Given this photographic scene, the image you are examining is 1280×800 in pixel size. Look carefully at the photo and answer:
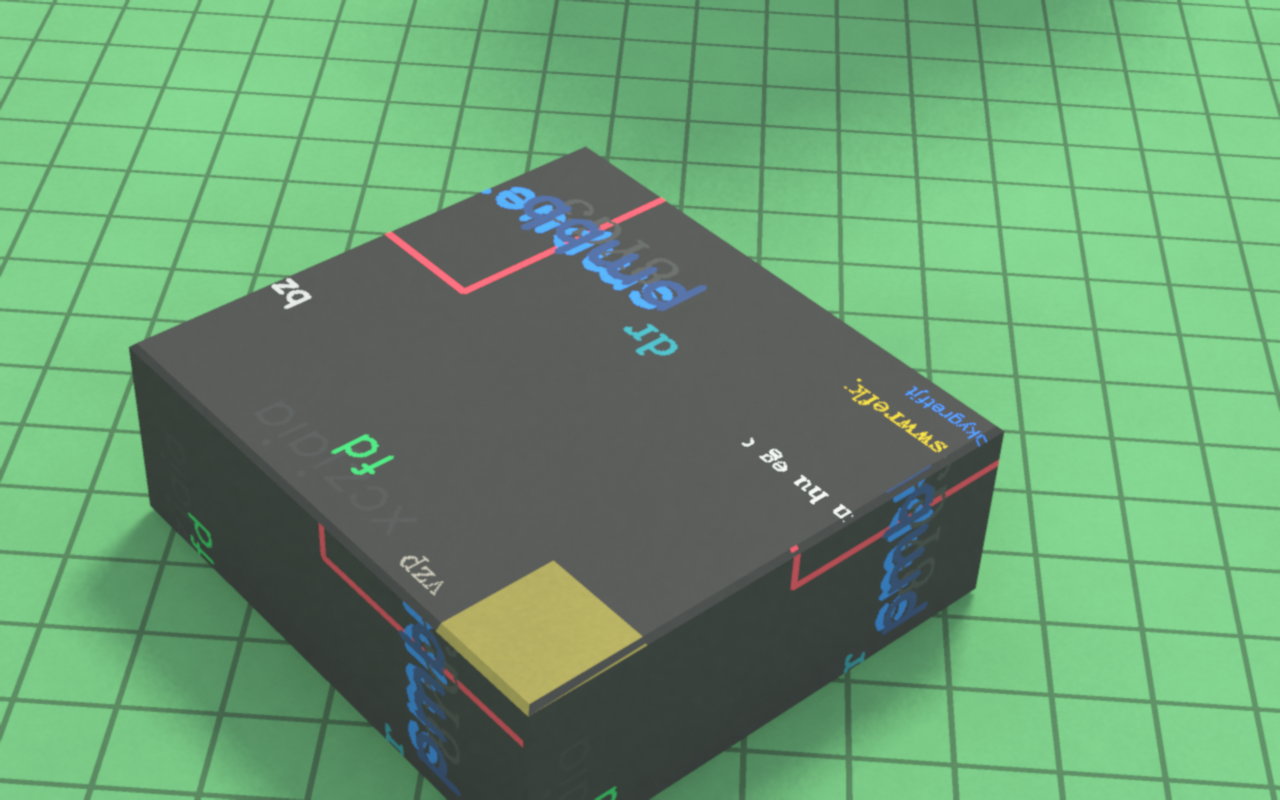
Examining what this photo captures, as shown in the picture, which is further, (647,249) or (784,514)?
(647,249)

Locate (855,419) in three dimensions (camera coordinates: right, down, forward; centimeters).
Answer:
(2.8, 0.2, 29.1)

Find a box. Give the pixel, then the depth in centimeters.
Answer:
(562,484), 27.9 centimeters

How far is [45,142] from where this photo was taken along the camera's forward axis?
1.268 ft

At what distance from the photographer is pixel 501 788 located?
10.37 inches

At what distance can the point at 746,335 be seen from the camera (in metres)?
0.304

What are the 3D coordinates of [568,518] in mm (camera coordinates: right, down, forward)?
(-9, 14, 274)

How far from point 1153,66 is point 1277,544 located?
0.425 ft

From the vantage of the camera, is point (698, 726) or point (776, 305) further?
point (776, 305)

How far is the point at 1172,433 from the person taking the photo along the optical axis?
0.338m

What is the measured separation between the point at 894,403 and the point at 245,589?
0.292 ft

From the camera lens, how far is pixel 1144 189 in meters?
0.388

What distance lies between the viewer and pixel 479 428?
0.941 ft

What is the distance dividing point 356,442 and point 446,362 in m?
0.019

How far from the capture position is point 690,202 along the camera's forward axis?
1.246 feet

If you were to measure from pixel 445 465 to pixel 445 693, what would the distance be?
31 mm

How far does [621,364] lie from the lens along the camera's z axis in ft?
0.977

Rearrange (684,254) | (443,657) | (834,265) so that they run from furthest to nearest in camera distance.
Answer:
(834,265) → (684,254) → (443,657)
